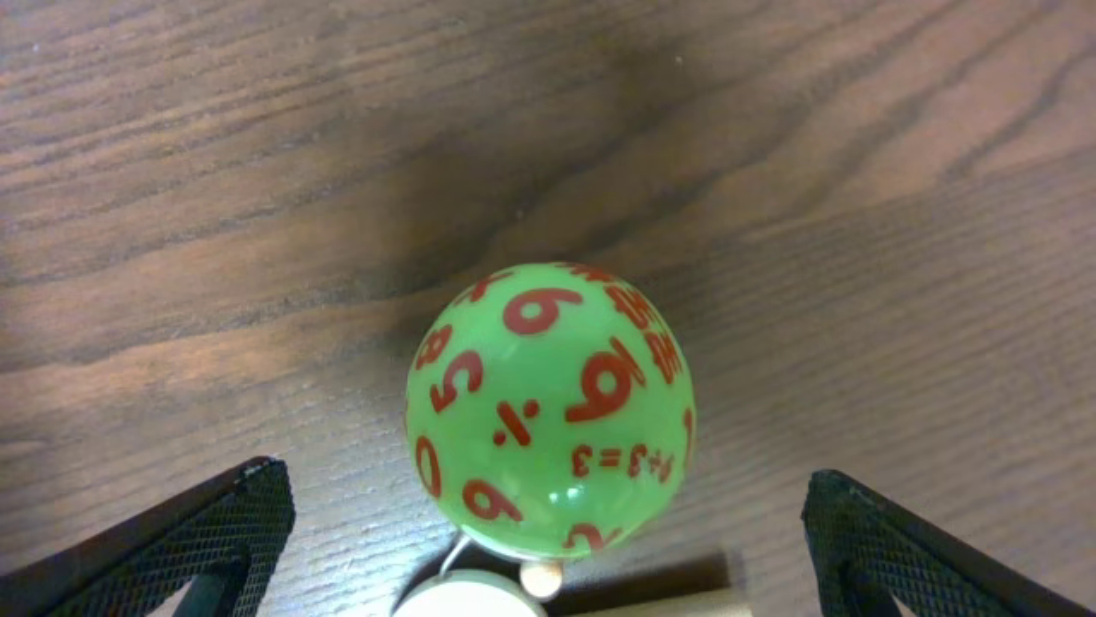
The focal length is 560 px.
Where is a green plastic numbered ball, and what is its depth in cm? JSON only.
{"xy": [548, 412], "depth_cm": 9.8}
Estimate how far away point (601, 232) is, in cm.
16.8
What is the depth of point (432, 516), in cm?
16.0
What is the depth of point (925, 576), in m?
0.066
